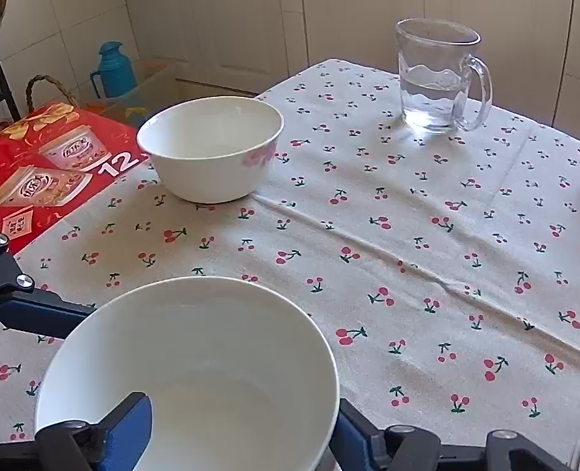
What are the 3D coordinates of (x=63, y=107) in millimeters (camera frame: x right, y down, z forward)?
(-332, -202, 625)

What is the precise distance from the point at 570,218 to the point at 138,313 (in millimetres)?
346

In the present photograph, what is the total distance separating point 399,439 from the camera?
9.5 cm

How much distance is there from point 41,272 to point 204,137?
0.577ft

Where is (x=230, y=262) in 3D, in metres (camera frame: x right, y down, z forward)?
(-0.040, 0.018, 0.316)

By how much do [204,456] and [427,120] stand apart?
0.384 metres

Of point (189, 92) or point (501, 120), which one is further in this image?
point (189, 92)

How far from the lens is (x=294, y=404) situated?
0.145 m

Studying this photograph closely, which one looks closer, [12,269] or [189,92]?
[12,269]

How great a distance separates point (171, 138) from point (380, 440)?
1.088ft

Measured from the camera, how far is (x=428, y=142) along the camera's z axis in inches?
16.88

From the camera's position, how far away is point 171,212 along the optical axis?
358 millimetres

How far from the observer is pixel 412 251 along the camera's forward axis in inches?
12.43

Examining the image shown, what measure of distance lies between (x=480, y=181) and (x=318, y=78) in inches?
10.22

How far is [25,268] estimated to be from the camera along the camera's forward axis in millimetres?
321

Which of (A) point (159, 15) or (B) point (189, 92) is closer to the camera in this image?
(A) point (159, 15)

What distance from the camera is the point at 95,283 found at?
12.13 inches

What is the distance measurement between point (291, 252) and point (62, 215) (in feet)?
0.801

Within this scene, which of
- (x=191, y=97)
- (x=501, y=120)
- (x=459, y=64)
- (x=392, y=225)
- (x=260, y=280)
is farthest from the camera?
(x=191, y=97)

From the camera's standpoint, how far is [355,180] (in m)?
0.382

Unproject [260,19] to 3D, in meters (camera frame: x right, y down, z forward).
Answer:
(-0.078, -0.711, 1.408)

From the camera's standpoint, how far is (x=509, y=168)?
1.296ft

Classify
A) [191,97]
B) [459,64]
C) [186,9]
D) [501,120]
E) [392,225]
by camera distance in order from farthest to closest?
[191,97] → [186,9] → [501,120] → [459,64] → [392,225]
